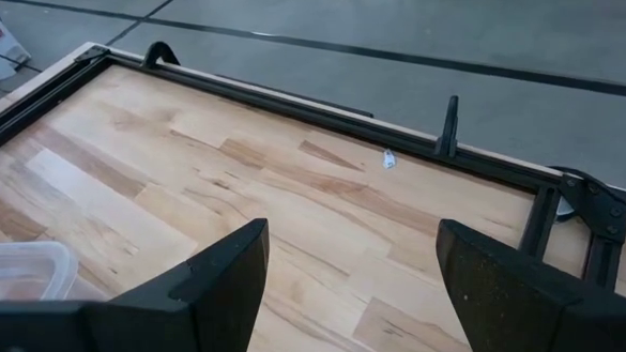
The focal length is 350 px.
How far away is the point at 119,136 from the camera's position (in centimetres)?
63.3

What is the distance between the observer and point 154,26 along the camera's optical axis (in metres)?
3.163

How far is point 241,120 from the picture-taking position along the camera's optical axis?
58.7cm

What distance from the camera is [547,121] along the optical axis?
1578mm

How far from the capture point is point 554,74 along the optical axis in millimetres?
1758

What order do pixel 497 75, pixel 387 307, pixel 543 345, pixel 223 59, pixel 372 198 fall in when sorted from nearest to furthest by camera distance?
1. pixel 543 345
2. pixel 387 307
3. pixel 372 198
4. pixel 497 75
5. pixel 223 59

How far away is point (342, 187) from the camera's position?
17.89 inches

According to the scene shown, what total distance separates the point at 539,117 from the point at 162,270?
1756 mm

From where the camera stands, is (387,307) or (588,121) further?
(588,121)

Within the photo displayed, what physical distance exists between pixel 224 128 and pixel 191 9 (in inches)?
124.77

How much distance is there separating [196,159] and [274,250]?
22.0cm

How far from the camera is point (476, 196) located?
0.404 meters

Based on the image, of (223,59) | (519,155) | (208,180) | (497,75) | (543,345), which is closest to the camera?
(543,345)

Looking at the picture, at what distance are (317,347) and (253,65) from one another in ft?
7.482

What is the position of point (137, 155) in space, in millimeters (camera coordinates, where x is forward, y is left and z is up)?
(587, 291, 34)

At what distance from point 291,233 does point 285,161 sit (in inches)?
4.81

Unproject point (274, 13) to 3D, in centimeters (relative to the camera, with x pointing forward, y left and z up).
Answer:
(281.1, 30.8, 130.3)

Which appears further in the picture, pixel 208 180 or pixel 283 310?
pixel 208 180

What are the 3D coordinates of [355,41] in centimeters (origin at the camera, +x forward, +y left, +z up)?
(232.8, -28.6, 89.9)

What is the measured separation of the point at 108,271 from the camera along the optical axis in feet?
1.456

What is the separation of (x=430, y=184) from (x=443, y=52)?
190.5 cm

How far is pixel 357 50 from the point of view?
7.380 feet

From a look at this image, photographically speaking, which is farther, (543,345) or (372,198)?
(372,198)
